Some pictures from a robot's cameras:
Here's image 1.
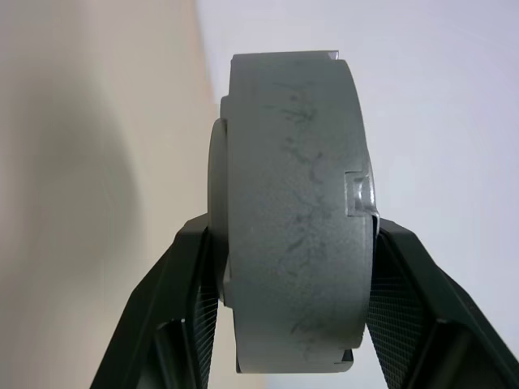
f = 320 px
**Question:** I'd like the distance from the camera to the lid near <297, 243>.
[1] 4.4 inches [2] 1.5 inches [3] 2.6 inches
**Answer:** [3]

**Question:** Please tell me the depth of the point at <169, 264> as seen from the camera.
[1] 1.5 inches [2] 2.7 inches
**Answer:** [2]

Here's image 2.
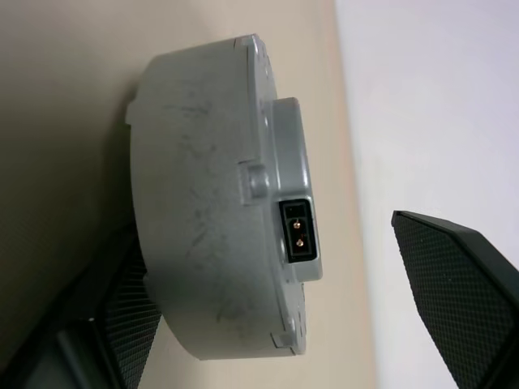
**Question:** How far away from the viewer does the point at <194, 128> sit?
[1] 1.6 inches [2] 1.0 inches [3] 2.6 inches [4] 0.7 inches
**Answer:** [3]

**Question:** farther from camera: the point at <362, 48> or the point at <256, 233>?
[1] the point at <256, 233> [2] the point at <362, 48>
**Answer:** [2]

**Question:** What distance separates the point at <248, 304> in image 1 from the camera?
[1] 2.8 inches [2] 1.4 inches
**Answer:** [1]

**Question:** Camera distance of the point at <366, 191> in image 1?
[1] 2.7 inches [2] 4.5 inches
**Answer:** [1]

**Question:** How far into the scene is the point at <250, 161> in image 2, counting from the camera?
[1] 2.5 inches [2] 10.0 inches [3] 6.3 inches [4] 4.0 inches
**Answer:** [1]

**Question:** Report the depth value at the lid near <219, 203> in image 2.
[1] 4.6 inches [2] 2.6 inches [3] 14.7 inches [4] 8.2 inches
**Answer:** [2]

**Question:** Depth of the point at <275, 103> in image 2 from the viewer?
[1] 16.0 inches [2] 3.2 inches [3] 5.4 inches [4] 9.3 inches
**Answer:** [2]

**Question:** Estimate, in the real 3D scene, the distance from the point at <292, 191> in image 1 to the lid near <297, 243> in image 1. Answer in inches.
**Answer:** 0.4 inches.

